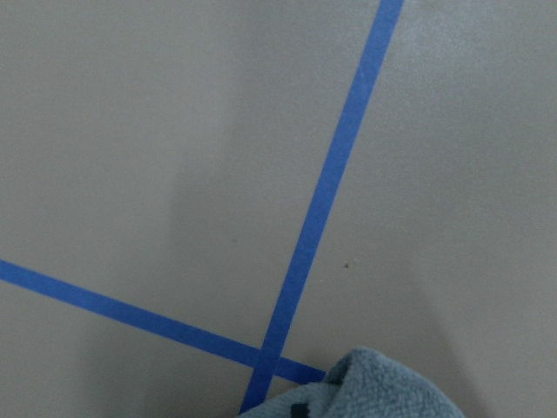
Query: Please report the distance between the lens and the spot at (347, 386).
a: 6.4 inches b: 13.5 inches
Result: a
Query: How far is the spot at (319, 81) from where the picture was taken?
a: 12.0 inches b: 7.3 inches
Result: b
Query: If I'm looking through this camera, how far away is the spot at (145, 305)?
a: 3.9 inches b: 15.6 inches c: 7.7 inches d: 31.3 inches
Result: c
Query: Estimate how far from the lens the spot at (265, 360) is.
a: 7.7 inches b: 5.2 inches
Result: a
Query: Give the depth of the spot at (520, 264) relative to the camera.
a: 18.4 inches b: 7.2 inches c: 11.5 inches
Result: b
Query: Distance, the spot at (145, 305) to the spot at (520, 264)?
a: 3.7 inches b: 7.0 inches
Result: b
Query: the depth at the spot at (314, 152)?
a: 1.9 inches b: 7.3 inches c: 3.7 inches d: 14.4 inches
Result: b
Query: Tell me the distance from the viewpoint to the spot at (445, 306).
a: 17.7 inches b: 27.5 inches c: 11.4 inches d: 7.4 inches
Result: d
